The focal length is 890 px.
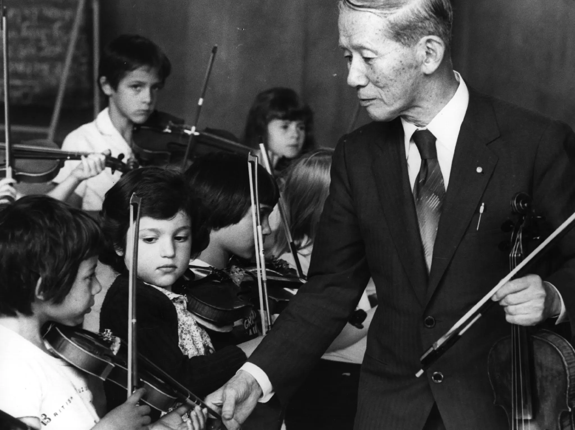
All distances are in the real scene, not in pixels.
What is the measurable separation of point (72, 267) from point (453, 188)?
3.03ft

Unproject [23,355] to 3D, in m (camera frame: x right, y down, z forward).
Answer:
(-0.62, 0.33, 2.08)

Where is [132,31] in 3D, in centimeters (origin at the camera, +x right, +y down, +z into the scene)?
(-62, -73, 353)

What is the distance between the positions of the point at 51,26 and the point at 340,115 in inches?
61.5

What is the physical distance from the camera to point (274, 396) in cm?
271

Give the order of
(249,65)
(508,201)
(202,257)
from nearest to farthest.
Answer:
(508,201) → (202,257) → (249,65)

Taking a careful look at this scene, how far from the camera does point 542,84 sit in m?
4.39

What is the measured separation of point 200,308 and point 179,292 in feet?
0.30

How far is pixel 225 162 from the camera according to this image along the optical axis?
125 inches

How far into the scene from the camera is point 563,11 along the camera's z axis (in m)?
4.31

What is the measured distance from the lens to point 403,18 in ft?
6.70

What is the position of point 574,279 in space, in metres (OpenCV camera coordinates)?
(0.62, 0.14, 1.92)

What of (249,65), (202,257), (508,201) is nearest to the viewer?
(508,201)

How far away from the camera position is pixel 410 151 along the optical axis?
2.19 meters

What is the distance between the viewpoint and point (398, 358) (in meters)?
2.11

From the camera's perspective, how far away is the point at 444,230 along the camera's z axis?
203 cm

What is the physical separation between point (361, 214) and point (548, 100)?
2.53m

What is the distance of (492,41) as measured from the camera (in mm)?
4543

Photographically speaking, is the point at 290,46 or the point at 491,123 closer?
the point at 491,123

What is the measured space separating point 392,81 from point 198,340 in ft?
3.16

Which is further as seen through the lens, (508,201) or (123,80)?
(123,80)

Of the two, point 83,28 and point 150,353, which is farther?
point 83,28

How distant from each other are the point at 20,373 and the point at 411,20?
1.22 metres
